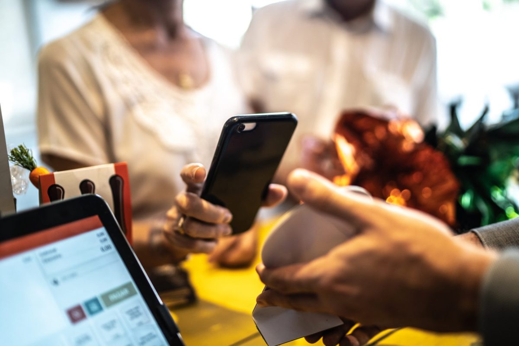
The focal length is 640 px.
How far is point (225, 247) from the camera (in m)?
0.859
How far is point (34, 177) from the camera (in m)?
0.596
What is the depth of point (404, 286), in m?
0.494
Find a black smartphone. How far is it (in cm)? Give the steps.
Position in the image: (247, 164)
Edges: (232, 232), (270, 113)
Apparent size = √((270 - 232)² + (232 - 113)²) = 125 px
Actual size ≈ 13.0 cm
Depth = focal length × actual size / apparent size = 640 × 13.0 / 125 = 66.6 cm
